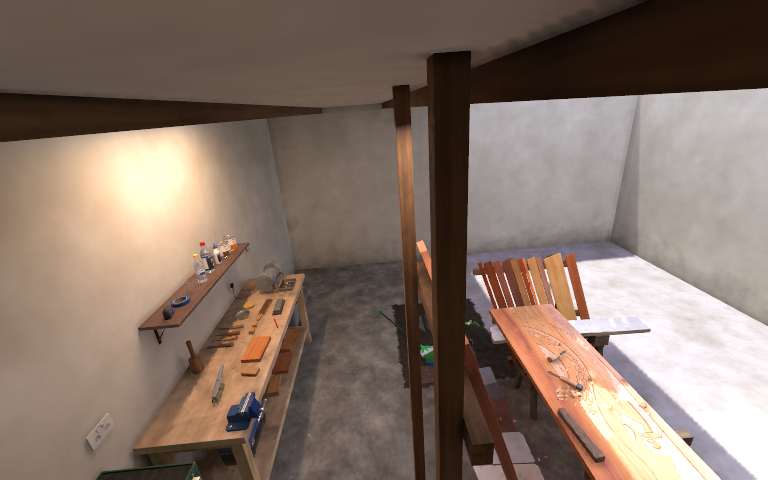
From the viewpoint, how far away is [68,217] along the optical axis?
1.580 meters

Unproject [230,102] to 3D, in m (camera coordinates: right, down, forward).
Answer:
(-0.688, -0.616, 1.484)

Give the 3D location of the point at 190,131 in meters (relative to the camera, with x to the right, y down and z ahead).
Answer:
(-1.605, -0.900, 2.748)

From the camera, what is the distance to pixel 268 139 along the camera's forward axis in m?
4.911

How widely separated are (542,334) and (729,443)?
5.171ft

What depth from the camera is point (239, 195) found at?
3648mm

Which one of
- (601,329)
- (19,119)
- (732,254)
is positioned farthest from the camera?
(732,254)

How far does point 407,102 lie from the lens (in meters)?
1.234

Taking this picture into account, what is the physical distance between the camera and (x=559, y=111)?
5.099 metres

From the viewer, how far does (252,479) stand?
79.84 inches

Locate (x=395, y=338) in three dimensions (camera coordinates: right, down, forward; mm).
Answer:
(136, 1161, 3906)

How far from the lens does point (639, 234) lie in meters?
5.288

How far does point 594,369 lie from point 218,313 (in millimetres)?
2980

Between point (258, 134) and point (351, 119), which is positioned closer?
point (258, 134)

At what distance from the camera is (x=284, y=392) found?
2.949 meters

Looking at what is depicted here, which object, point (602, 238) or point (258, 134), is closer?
point (258, 134)

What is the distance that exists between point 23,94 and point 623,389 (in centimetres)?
285.8

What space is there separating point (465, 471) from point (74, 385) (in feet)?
8.057

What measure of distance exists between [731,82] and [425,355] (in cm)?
359.9

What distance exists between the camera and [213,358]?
8.152ft

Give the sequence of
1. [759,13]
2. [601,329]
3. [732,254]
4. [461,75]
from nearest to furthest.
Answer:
1. [759,13]
2. [461,75]
3. [601,329]
4. [732,254]

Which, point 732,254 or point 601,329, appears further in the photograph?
point 732,254

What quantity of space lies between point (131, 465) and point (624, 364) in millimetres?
4043
